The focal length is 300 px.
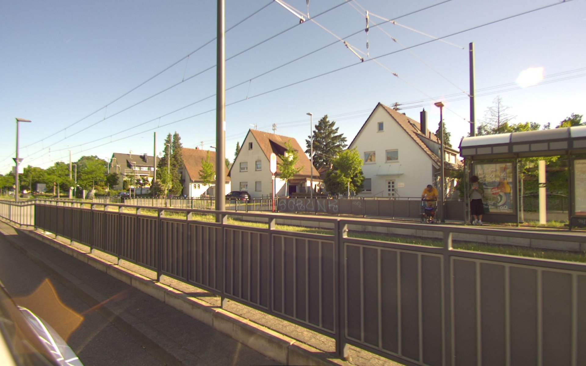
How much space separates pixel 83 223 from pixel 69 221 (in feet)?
3.38

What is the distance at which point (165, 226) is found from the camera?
12.4 meters

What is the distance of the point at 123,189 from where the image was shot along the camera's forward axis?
6816 centimetres

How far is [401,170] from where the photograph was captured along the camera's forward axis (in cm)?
2786

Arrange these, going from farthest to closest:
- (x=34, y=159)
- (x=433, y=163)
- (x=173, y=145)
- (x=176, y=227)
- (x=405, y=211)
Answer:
(x=173, y=145) → (x=34, y=159) → (x=433, y=163) → (x=405, y=211) → (x=176, y=227)

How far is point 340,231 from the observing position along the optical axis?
11.0 meters

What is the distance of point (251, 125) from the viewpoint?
42751 mm

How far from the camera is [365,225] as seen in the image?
1137 cm

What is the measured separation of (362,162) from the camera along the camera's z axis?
2235 cm

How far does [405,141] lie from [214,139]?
27.0 meters

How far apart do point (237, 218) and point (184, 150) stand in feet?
143

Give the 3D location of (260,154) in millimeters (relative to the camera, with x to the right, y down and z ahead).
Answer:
(-3743, -3520, 40296)

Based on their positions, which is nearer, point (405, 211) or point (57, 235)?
point (57, 235)

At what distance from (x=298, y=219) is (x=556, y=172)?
678 inches

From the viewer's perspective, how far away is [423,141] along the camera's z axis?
28.7 metres

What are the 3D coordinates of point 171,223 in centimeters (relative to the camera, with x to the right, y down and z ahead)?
(-541, 188, 1415)

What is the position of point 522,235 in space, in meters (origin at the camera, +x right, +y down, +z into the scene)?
(6.37, 1.43, 8.28)

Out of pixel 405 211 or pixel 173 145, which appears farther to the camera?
pixel 173 145

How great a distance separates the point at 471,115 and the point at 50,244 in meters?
22.0

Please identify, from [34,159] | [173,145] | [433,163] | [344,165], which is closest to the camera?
[344,165]

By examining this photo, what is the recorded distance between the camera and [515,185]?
1059 centimetres

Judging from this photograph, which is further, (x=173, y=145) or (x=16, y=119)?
(x=173, y=145)

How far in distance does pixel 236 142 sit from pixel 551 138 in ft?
239
